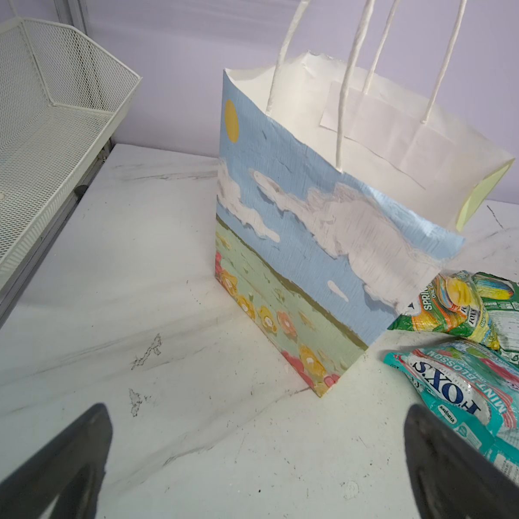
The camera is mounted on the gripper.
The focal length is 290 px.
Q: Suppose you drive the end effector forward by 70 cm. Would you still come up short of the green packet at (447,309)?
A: no
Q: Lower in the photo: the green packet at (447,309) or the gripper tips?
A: the gripper tips
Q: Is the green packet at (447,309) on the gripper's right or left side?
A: right
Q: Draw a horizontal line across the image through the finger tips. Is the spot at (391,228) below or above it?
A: above
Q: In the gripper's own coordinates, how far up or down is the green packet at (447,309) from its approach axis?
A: down: 16.0 cm
